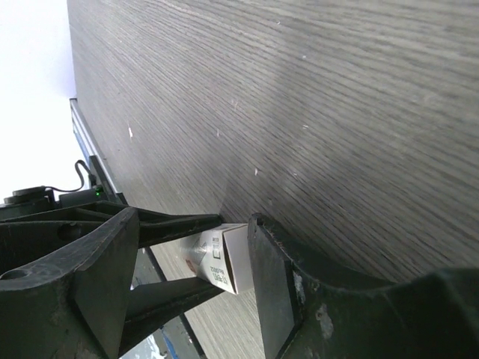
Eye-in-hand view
How far apart sideways are the gripper tips and the box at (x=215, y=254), and in what direction? In cm, please. No need to be exact. Use signs: + is right. 1
